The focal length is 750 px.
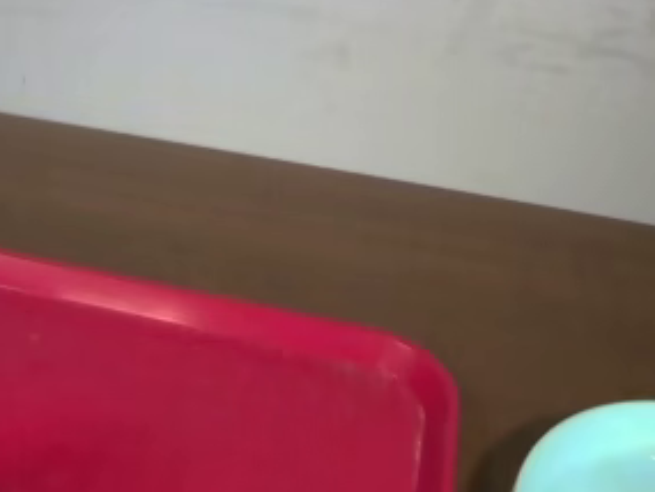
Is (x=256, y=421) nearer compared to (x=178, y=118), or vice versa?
(x=256, y=421)

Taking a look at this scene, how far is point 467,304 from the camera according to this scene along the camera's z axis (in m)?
0.470

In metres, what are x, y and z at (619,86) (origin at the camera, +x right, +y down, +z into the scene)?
(0.225, -0.123, 0.567)

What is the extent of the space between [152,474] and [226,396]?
60 millimetres

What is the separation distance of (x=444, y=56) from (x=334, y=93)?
0.093m

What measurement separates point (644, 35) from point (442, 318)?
0.277 meters

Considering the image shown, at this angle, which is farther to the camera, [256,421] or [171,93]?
[171,93]

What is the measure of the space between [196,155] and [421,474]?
376 millimetres

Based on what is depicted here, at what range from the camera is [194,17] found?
594mm

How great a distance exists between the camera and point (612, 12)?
542 millimetres

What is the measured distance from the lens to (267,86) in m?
0.611

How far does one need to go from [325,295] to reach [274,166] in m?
0.194

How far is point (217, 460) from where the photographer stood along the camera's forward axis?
0.327 metres

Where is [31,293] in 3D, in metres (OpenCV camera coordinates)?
(-0.165, 0.026, 0.421)

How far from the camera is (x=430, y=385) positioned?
1.232 feet

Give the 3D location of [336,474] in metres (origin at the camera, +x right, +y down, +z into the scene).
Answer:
(0.004, 0.101, 0.328)

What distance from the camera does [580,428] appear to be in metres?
0.341

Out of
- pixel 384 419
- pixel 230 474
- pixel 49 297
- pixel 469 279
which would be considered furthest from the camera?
pixel 469 279

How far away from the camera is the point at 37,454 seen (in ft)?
1.044

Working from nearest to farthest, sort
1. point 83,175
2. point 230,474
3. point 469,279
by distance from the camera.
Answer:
point 230,474 < point 469,279 < point 83,175

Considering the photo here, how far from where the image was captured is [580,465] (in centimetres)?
33.4

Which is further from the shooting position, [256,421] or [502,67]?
[502,67]

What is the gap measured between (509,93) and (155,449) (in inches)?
15.54
